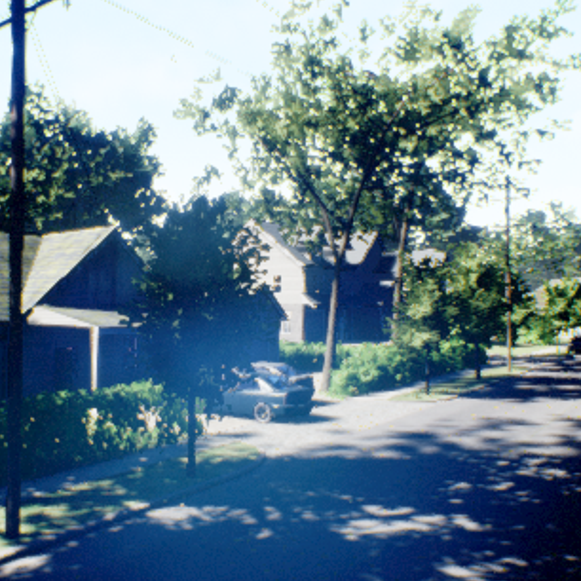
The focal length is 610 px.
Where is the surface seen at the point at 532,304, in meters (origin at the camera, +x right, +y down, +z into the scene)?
(14.64, 0.91, 40.10)

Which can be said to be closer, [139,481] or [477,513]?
[477,513]

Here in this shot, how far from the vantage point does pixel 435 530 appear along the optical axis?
36.9ft

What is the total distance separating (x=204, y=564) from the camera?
30.3ft

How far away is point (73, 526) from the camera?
10259mm

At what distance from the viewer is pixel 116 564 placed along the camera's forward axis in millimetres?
9076

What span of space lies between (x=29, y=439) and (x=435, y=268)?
67.9ft

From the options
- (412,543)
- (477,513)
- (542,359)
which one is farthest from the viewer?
(542,359)

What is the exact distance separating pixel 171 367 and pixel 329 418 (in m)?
9.64

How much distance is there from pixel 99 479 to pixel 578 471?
37.6ft

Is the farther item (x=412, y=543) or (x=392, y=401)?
(x=392, y=401)

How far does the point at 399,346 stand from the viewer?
29.1m

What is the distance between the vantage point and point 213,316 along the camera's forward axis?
12.5 metres

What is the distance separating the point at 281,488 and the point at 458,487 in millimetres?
3894

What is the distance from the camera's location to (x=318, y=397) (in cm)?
2757

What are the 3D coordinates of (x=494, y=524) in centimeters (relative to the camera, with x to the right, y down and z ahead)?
(362, 429, 1170)

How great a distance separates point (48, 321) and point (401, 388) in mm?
17090

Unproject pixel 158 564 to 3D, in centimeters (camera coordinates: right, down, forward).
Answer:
(-207, 423, 916)

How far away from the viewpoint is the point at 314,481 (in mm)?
14118

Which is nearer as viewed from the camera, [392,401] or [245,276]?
[245,276]

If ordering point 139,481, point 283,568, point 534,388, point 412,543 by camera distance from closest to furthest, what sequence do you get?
point 283,568 < point 412,543 < point 139,481 < point 534,388

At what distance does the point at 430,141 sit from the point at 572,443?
14.2 meters

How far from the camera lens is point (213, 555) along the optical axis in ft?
31.6
